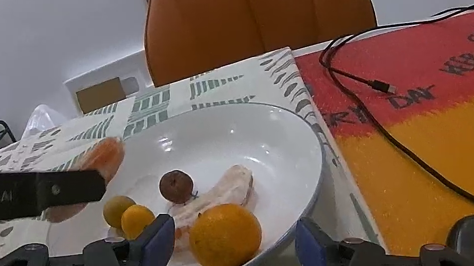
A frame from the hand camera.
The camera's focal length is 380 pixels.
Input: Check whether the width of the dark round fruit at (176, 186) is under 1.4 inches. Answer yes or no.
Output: yes
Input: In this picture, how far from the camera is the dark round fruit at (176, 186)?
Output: 10.8 inches
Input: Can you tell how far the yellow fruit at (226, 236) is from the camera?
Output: 7.7 inches
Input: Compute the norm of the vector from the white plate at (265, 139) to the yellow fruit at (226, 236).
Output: 4.5 inches
